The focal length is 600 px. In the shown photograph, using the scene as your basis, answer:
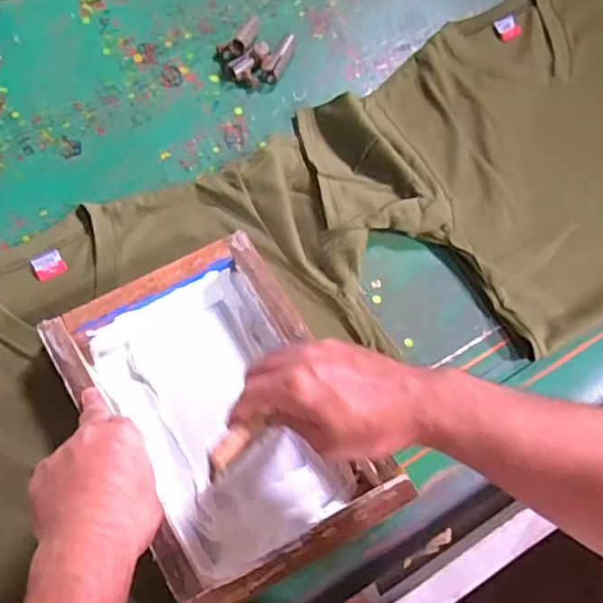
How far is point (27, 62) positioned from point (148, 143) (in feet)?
0.609

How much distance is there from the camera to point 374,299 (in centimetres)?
64.0

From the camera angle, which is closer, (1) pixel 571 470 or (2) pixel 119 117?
(1) pixel 571 470

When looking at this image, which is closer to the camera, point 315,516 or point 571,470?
point 571,470

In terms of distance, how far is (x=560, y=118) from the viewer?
731 mm

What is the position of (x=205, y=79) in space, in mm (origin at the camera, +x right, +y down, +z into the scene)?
(-116, -266, 730)

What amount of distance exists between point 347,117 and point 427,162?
0.104m

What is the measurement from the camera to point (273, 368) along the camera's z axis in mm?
447

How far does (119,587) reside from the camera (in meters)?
0.345

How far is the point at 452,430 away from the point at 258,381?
5.57 inches

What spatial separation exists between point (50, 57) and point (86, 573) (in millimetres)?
617

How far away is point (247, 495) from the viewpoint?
0.545 meters

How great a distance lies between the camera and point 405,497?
520 mm

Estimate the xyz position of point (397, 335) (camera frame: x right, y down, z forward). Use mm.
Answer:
(98, 36, 628)

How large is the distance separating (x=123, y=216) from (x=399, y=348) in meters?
0.323

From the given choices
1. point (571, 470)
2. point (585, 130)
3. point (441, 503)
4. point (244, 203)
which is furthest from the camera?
point (585, 130)

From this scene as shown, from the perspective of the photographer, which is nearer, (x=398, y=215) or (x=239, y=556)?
(x=239, y=556)

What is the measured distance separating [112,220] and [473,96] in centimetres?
44.5

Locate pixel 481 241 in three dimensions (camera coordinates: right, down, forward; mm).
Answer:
(192, -64, 664)

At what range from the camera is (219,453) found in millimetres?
444

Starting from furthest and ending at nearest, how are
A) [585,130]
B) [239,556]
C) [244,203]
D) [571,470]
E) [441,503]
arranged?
[585,130] > [244,203] > [441,503] > [239,556] > [571,470]

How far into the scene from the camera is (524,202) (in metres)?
0.688

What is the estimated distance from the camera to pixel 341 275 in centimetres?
62.7
